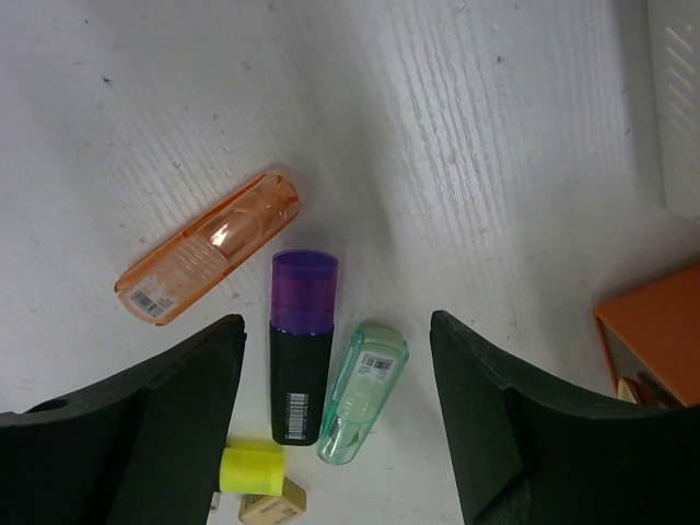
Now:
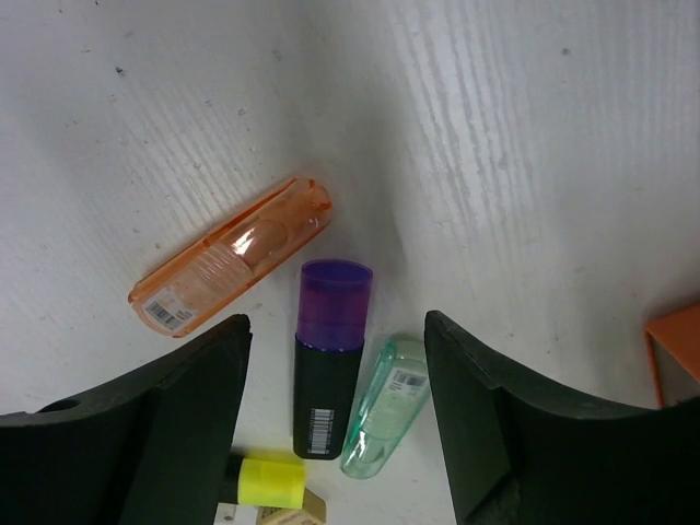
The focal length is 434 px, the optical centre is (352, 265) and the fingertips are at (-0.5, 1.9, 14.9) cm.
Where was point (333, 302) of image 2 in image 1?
[303, 288]
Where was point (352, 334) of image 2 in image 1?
[322, 318]
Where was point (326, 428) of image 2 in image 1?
[301, 412]
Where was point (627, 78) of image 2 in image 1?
[556, 81]
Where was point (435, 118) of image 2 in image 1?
[389, 119]
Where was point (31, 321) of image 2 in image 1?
[23, 314]
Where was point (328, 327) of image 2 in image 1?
[299, 312]
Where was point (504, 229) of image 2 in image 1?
[458, 219]
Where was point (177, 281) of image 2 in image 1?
[159, 270]
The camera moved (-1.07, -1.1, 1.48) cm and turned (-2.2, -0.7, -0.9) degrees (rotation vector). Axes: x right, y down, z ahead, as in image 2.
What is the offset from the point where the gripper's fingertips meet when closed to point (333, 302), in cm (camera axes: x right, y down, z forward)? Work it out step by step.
Match in image 1: (303, 288)
Lens distortion: small
Corrected for the turn = (303, 288) rotated by (2.2, 0.7, 0.9) degrees = (308, 271)
Shift in y = 271 - 302 = -31 px
Pixels from centre = 271 - 265 = 6 px
Depth = (focal length * move down - pixels from centre * move ahead) / shift = (434 * (-1.1) - 6 * 1.48) / (-31) = (-477.4 - 8.88) / (-31) = -486.28 / (-31) = 15.7 cm
Right of the camera = (x - centre x) * depth / focal length = (333 - 352) * 15.7 / 434 = -0.7 cm
Down from the camera = (y - centre y) * depth / focal length = (302 - 265) * 15.7 / 434 = 1.3 cm
Offset = (right, down, depth) - fingertips = (-0.7, 1.3, 15.7) - (-0.5, 1.9, 14.9) = (-0.2, -0.6, 0.8) cm
Would the fingertips close on that exact spot? maybe
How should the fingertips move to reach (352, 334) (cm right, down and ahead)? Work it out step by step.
Match in image 1: (322, 318)
Lens distortion: small
Corrected for the turn = (322, 318) rotated by (2.2, 0.7, 0.9) degrees = (327, 301)
Shift in y = 301 - 334 = -33 px
Pixels from centre = 301 - 265 = 36 px
Depth = (focal length * move down - pixels from centre * move ahead) / shift = (434 * (-1.1) - 36 * 1.48) / (-33) = (-477.4 - 53.28) / (-33) = -530.68 / (-33) = 16.1 cm
Right of the camera = (x - centre x) * depth / focal length = (352 - 352) * 16.1 / 434 = 0.0 cm
Down from the camera = (y - centre y) * depth / focal length = (334 - 265) * 16.1 / 434 = 2.6 cm
Offset = (right, down, depth) - fingertips = (0.0, 2.6, 16.1) - (-0.5, 1.9, 14.9) = (0.5, 0.7, 1.2) cm
Would the fingertips close on that exact spot? maybe
